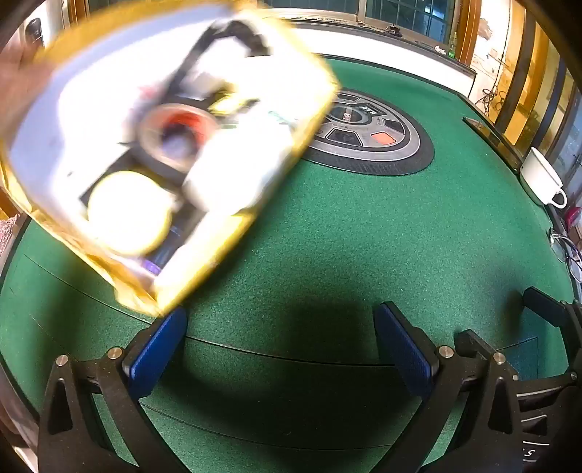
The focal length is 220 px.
Say the depth of the spot at pixel [387, 394].
Answer:
8.4 centimeters
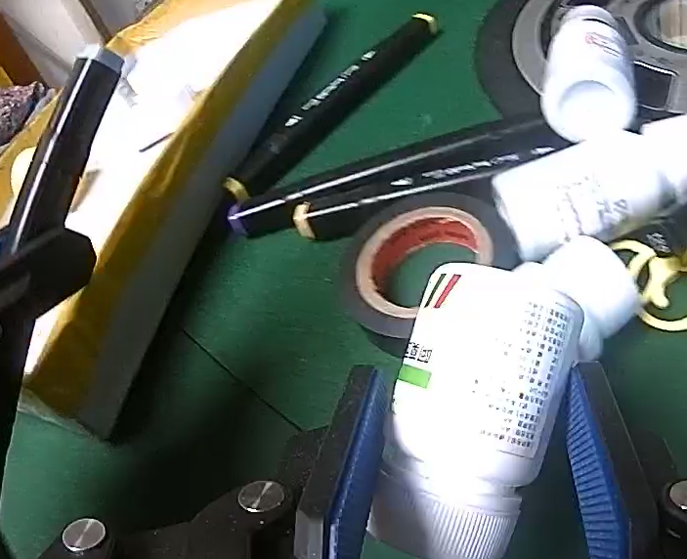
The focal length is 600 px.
Say the depth of the spot at pixel [446, 215].
Answer:
20.3 centimeters
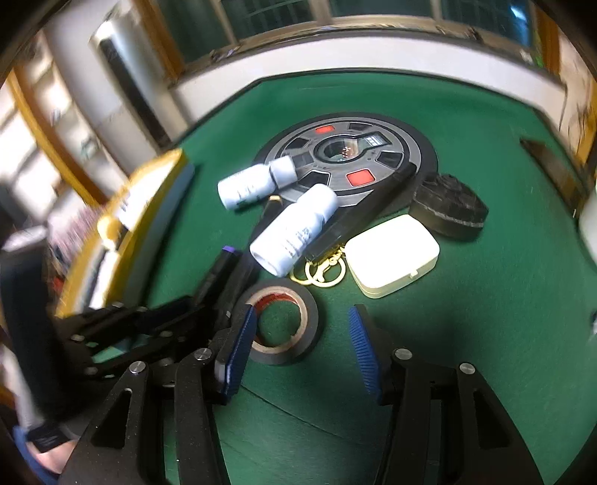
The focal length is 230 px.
Say the depth of the spot at pixel [111, 181].
Answer:
132.8 centimeters
